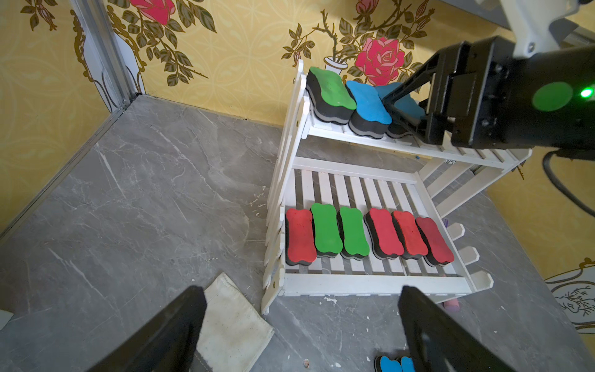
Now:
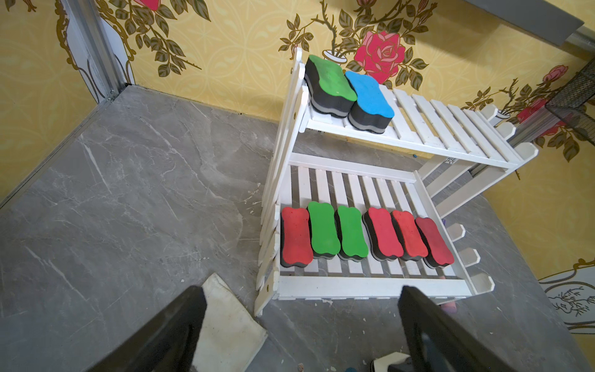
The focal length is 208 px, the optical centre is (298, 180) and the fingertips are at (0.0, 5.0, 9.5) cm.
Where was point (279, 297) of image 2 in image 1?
[285, 293]
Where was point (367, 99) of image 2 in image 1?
[366, 107]
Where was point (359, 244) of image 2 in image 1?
[361, 243]
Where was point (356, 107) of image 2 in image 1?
[356, 114]
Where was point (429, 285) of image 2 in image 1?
[429, 283]
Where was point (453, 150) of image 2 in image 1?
[448, 152]
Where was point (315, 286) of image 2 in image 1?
[319, 283]
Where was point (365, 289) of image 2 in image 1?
[367, 286]
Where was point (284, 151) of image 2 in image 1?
[287, 155]
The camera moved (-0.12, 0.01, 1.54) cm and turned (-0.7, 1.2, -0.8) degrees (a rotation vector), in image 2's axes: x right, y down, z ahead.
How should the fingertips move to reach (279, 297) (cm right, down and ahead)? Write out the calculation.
Same point in image 1: (285, 293)
Lens distortion: small
Corrected for the turn = (285, 293) rotated by (0.7, -1.2, 0.8) degrees = (279, 290)
Disparity in y = 290 - 297 = -7 px, too small to triangulate
Depth ≈ 22.3 cm
Right of the camera ≈ -2.1 cm
Down from the camera ≈ 11.7 cm
Offset = (right, down, depth) - fingertips = (-2.1, 11.7, 22.3) - (0.0, 5.0, 9.5) = (-2.1, 6.7, 12.8) cm
Between the fingers? no
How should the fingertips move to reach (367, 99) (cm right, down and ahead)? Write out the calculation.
Same point in image 1: (366, 107)
Lens distortion: small
Corrected for the turn = (366, 107) rotated by (0.7, -1.2, 0.8) degrees = (363, 106)
Disparity in y = 106 - 99 = 7 px, too small to triangulate
Depth ≈ 19.4 cm
Right of the camera ≈ 6.5 cm
Down from the camera ≈ -7.1 cm
Offset = (right, down, depth) - fingertips = (6.5, -7.1, 19.4) - (0.0, 5.0, 9.5) = (6.5, -12.1, 9.9) cm
Between the fingers? no
